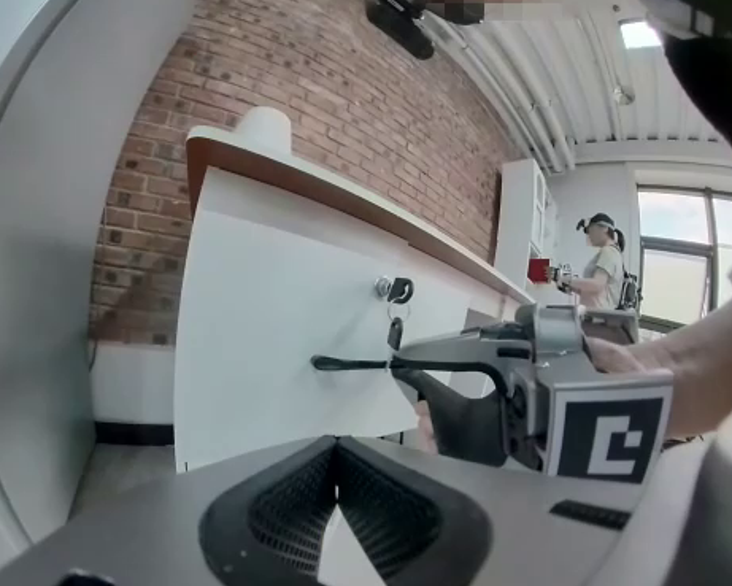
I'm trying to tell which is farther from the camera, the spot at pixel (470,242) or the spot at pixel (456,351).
The spot at pixel (470,242).
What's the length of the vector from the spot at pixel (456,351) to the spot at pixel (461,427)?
Approximately 5.9 centimeters.
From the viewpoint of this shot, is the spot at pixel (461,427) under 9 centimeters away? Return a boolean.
False
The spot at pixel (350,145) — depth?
Approximately 95.8 centimeters.
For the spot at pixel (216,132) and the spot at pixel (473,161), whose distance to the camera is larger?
The spot at pixel (473,161).
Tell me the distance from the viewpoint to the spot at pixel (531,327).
Approximately 16.2 centimeters.
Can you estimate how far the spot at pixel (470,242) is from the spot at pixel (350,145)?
Approximately 104.3 centimeters.
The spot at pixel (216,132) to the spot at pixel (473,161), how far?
Approximately 184.9 centimeters.
